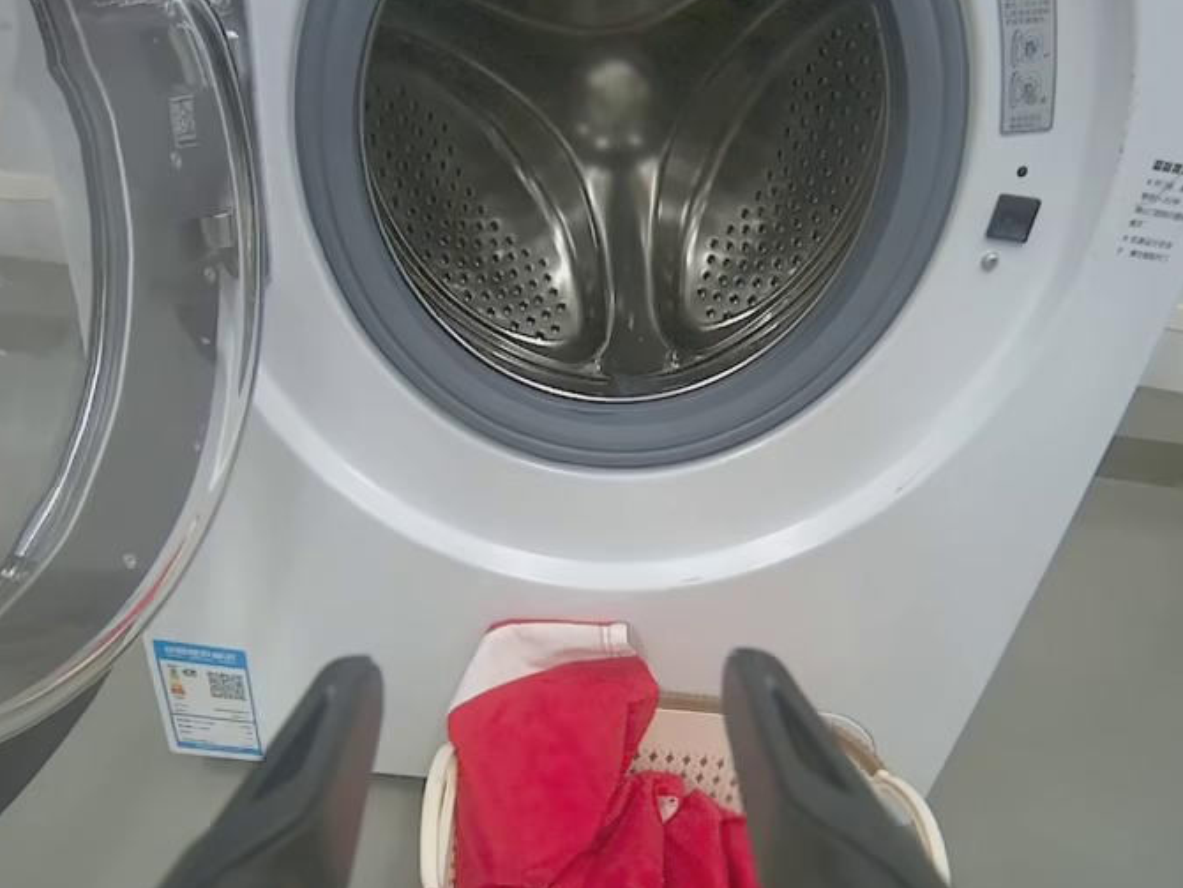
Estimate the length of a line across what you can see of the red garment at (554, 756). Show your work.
True span ≈ 12.8 cm
Edges: (552, 668), (559, 876)
Span in pixels = √((559 - 552)² + (876 - 668)²) = 208 px
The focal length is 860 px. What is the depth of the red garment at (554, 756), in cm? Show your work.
Depth = focal length · true span / span in pixels = 860 · 12.8 / 208 = 52.9 cm
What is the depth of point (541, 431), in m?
0.520
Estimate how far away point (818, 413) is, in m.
0.501
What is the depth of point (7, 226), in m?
0.309
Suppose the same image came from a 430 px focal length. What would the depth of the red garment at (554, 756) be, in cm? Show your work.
Depth = focal length · true span / span in pixels = 430 · 12.8 / 208 = 26.5 cm
